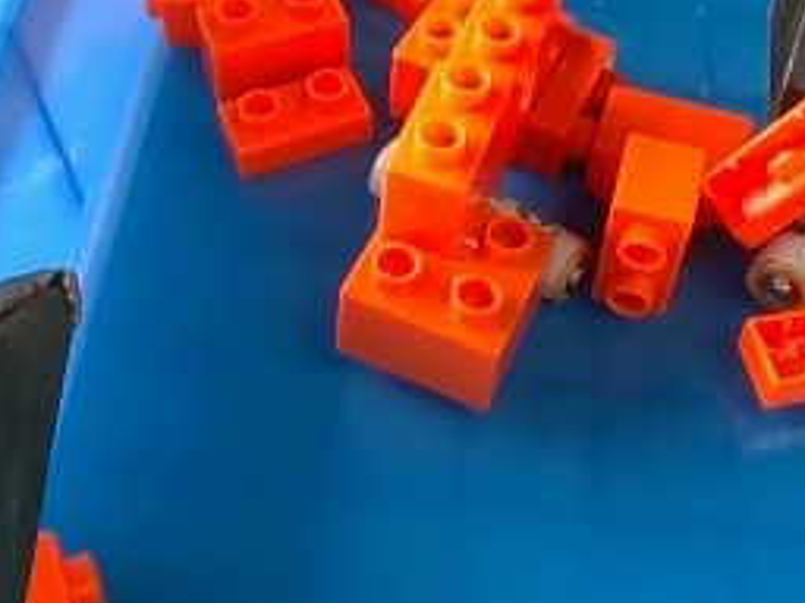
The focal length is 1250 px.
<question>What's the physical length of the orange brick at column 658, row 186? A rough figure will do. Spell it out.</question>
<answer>three centimetres</answer>
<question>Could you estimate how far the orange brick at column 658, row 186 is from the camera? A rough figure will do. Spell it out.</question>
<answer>twenty-two centimetres</answer>
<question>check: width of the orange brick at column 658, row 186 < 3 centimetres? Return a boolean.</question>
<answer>true</answer>
